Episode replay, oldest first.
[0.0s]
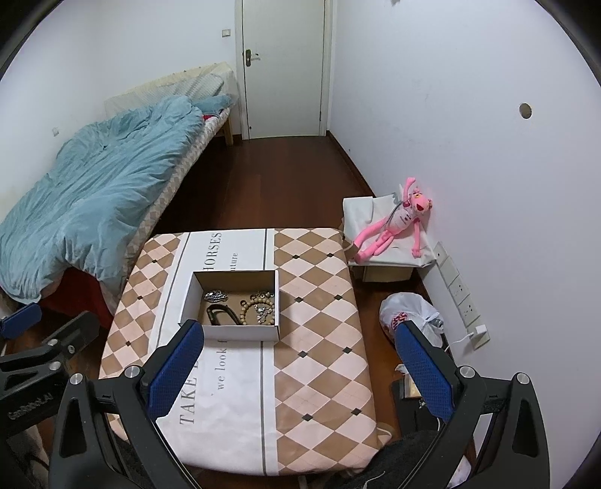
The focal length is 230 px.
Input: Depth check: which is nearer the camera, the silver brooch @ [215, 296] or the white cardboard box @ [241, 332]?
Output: white cardboard box
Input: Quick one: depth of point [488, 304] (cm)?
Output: 53.7
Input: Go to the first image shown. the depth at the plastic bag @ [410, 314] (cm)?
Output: 74.5
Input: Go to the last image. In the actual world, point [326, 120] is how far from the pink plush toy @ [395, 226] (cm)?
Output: 186.8
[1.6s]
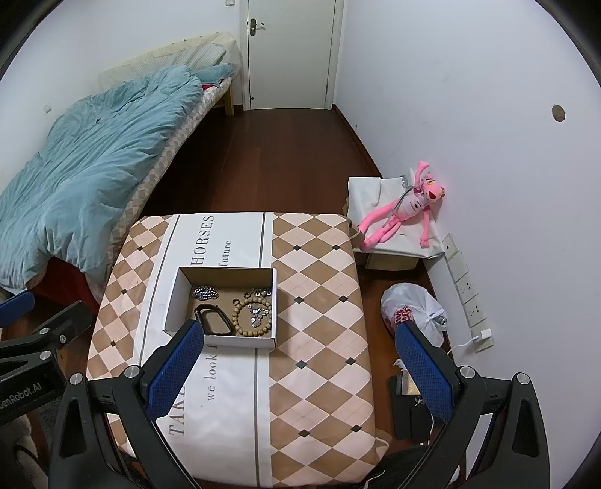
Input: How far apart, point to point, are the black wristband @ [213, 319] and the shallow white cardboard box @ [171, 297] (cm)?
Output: 8.9
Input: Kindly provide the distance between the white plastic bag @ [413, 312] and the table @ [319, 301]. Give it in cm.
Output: 44.5
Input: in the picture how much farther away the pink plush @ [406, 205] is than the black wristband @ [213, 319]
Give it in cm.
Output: 44.5
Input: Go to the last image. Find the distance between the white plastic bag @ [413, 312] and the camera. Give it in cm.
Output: 68.7
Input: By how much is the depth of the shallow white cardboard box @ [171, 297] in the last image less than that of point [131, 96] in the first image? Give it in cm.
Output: 115.0
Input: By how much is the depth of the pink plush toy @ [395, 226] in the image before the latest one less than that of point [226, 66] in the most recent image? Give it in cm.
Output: 47.7
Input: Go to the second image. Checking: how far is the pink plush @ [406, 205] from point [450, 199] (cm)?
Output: 18.8
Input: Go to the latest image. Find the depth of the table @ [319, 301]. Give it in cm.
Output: 42.3
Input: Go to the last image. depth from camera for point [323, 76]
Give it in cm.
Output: 178.7
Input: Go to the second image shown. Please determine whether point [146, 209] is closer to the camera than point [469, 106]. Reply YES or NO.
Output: NO.
